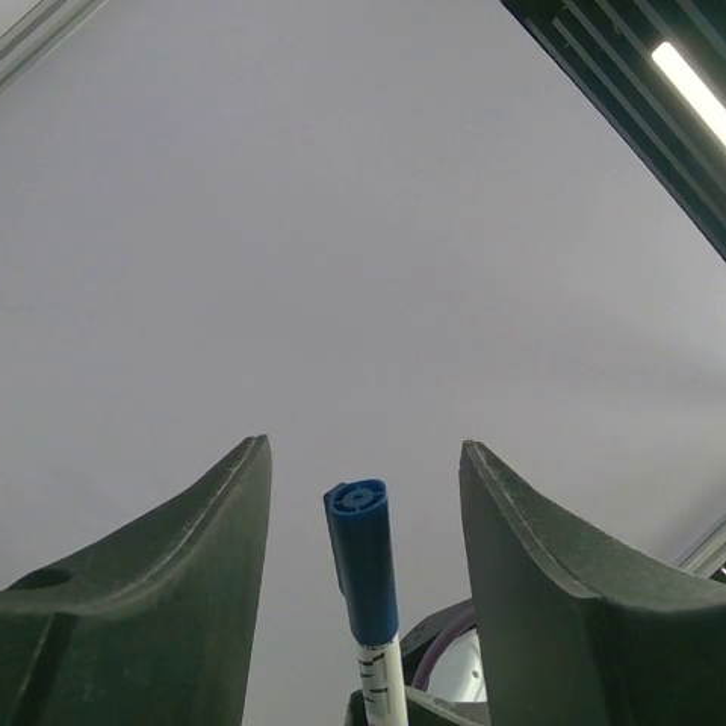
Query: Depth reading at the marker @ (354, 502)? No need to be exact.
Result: Estimated at 124 millimeters.
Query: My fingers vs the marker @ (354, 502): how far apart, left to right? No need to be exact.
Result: My estimate is 2 millimeters left.
